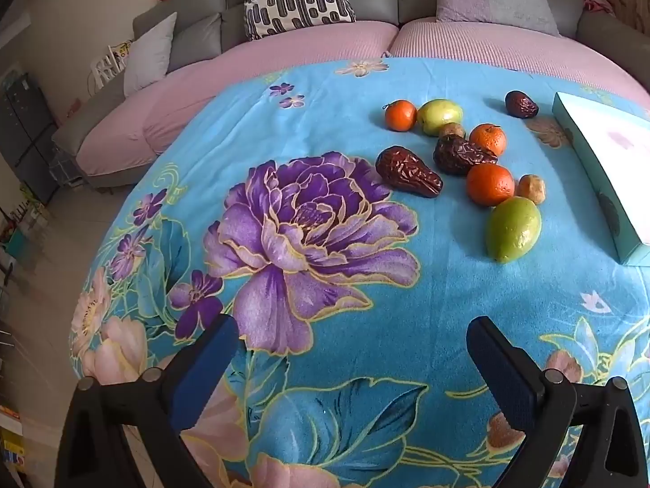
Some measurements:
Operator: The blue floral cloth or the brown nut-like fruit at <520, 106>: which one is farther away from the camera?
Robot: the brown nut-like fruit
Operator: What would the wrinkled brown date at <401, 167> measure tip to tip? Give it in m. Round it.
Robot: approximately 0.05m
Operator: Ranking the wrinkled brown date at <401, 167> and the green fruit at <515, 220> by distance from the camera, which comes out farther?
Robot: the wrinkled brown date
